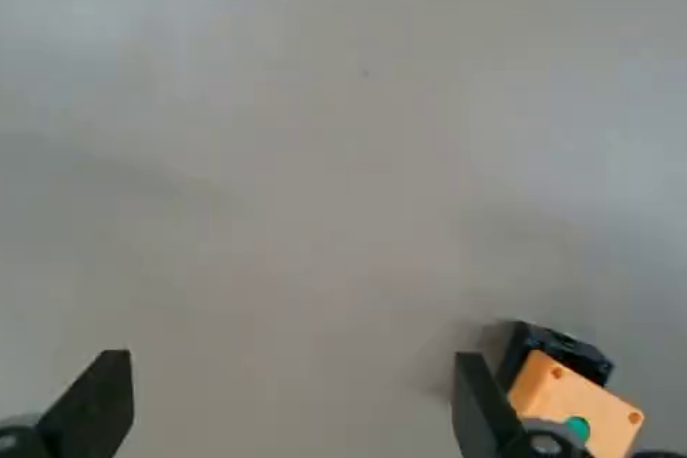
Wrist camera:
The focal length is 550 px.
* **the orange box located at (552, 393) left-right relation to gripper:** right
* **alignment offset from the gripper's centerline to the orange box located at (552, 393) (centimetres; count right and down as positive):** [16.3, 12.5]
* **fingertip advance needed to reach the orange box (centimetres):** 21.4
